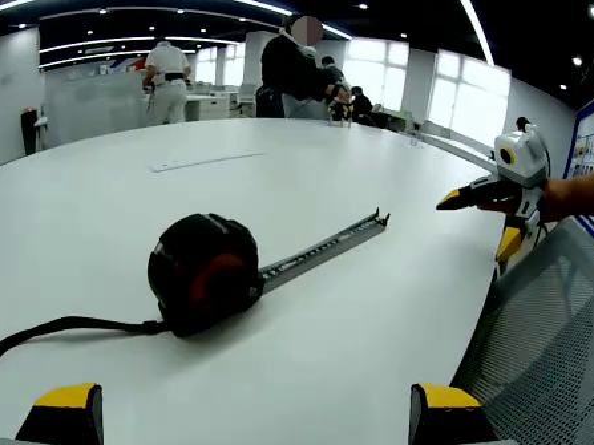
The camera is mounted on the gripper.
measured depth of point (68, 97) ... 74 cm
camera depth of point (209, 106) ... 298 cm
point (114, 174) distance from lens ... 48 cm
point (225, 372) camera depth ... 17 cm
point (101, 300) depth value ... 20 cm
